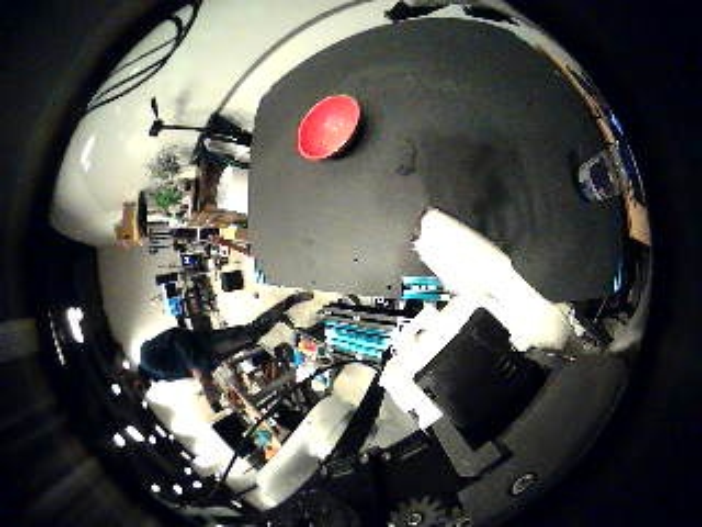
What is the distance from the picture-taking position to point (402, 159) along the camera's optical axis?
0.930 feet

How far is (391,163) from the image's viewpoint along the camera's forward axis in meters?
0.296

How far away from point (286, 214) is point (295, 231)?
0.218 ft

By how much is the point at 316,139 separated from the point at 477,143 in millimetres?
358

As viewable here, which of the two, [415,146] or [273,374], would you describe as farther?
[273,374]

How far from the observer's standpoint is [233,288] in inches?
97.66

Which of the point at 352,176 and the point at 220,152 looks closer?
the point at 352,176

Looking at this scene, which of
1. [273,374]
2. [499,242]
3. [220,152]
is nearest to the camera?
[499,242]

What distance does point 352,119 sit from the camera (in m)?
0.306

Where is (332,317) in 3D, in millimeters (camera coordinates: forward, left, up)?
(513, 49, -181)

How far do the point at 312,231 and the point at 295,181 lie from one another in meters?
0.165

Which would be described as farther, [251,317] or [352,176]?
[251,317]

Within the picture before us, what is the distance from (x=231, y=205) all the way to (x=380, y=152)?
103.9 centimetres

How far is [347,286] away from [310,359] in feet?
4.198

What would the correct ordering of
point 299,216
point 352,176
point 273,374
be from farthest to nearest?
point 273,374 > point 299,216 > point 352,176

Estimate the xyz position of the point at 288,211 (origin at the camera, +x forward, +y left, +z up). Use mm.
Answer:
(459, 171, 139)

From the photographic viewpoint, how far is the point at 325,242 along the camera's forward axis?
397 mm

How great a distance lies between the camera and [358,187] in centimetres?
33.8

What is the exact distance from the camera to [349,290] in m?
0.374

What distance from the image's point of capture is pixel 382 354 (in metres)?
0.468

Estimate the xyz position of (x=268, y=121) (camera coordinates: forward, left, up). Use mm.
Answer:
(504, 316, 552)

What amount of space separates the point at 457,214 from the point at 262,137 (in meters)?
0.726

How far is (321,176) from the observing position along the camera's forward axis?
38.7 cm
